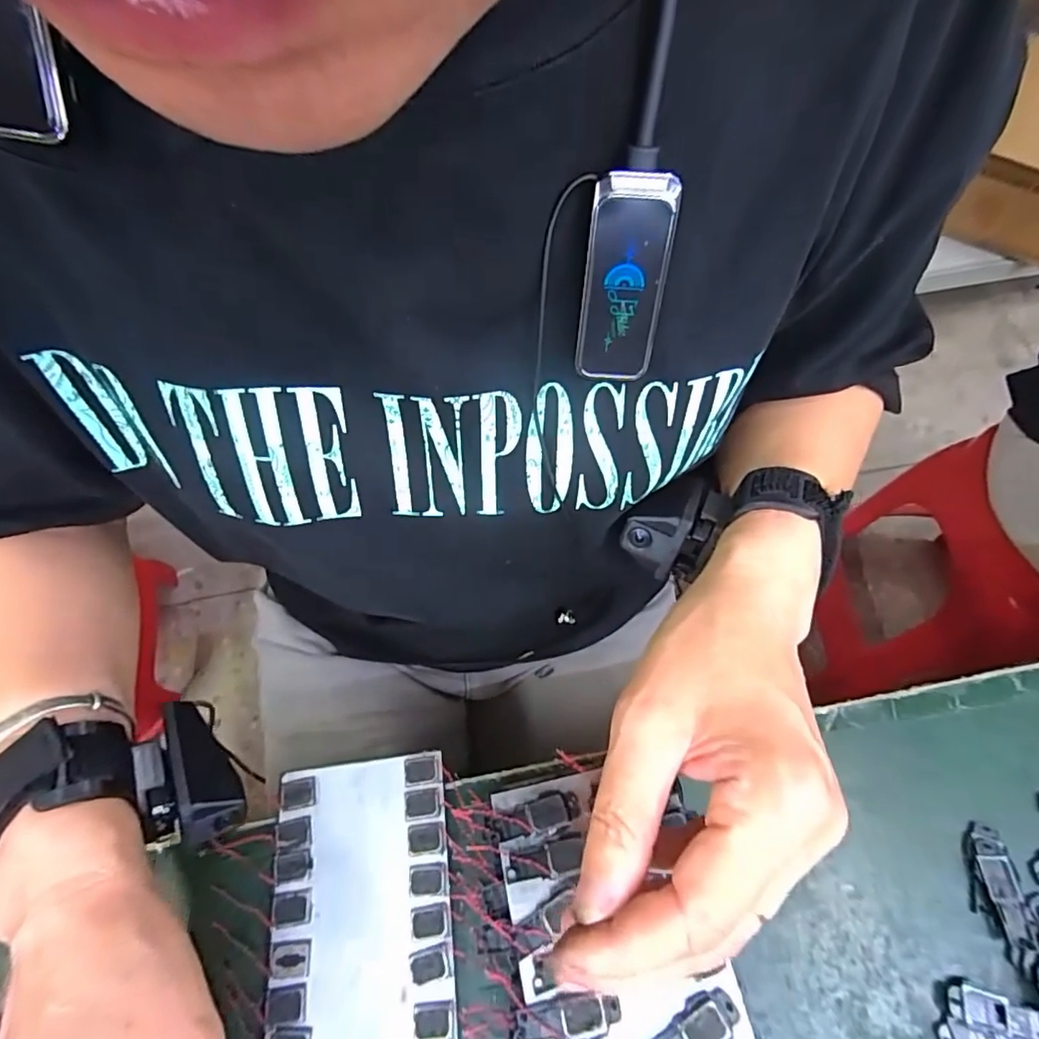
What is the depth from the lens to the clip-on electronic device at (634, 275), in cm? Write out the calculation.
Edges: (641, 170), (611, 381)
True size parallel to the image plane: about 7.1 cm
Apparent size = sqrt((641 - 611)^2 + (381 - 170)^2) = 213 px
Focal length: about 570 px
Depth = focal length * true size / apparent size = 570 * 7.1 / 213 = 19.0 cm
